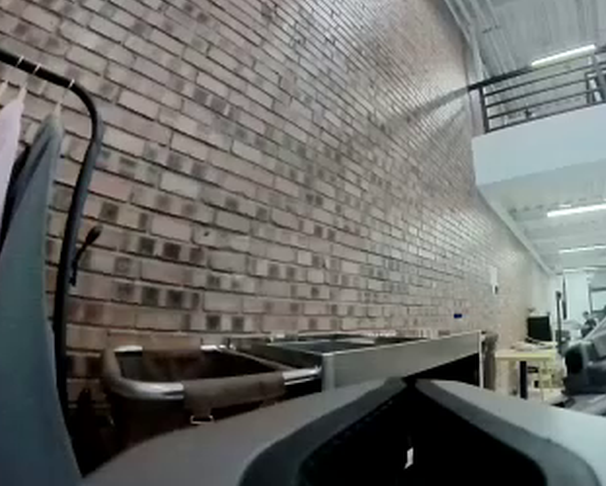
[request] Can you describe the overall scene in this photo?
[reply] This is a large indoor space with a tall brick wall running into the distance. Clothes hang from a dark rack on the left, next to a dark fabric bin with a metal rim. On the right there is a railed upper level, with bright ceiling lights and a desk with a monitor further back.
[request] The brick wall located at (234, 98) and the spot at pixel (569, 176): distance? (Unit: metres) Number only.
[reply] 3.04
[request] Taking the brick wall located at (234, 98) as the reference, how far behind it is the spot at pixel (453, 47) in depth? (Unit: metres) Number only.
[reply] 1.79
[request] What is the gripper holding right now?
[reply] The gripper doesn't appear to be holding anything.
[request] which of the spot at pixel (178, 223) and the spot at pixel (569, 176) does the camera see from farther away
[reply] spot at pixel (569, 176)
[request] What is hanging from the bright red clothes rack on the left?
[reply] The rack is black rather than bright red, and clothes are hanging from it.
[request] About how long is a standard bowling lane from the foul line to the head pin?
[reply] It is 60 feet, or about 18.3 metres.
